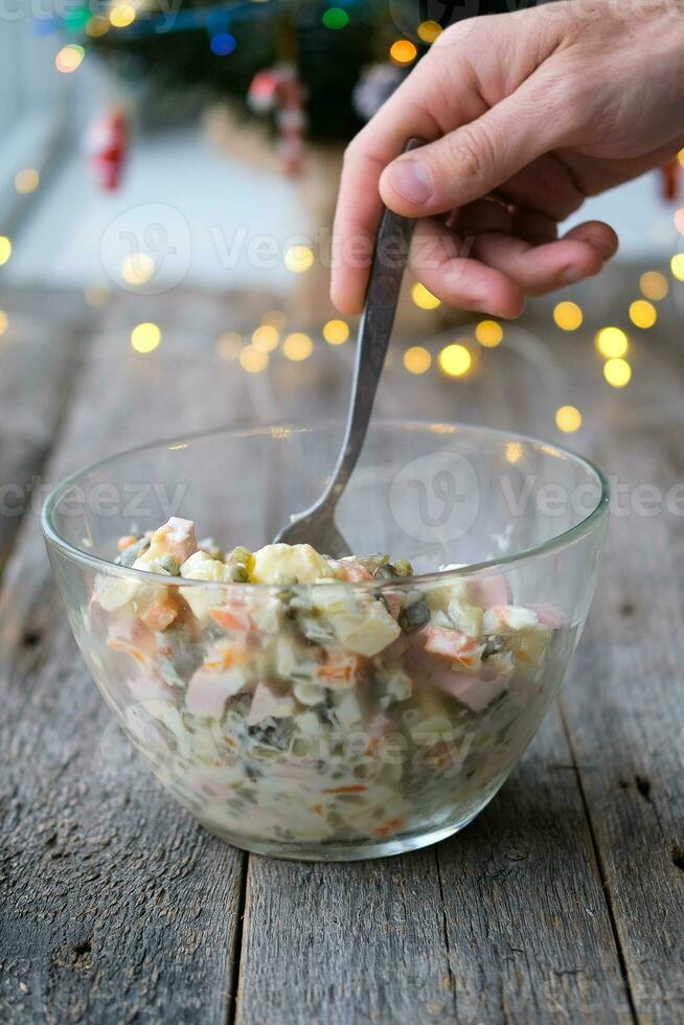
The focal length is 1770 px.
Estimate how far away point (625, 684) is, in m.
0.751
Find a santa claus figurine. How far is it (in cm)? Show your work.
Position in the image: (108, 147)
Endpoints: (106, 188), (112, 111)
Apparent size = √((112 - 106)² + (188 - 111)²) = 77 px
True size ≈ 5.9 cm
Distance = focal length · true size / apparent size = 1770 · 5.9 / 77 = 135.6 cm
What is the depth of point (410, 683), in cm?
58.7
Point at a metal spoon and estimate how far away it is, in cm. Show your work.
Position in the image: (363, 381)
Endpoints: (319, 550), (423, 142)
Apparent size = √((423 - 319)² + (550 - 142)²) = 421 px
True size ≈ 16.6 cm
Distance = focal length · true size / apparent size = 1770 · 16.6 / 421 = 69.8 cm
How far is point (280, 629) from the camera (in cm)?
57.5
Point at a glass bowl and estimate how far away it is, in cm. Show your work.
Position in the image: (344, 643)
Endpoints: (81, 647), (591, 597)
Apparent size = √((591 - 81)² + (647 - 597)²) = 512 px
True size ≈ 17.6 cm
Distance = focal length · true size / apparent size = 1770 · 17.6 / 512 = 60.8 cm
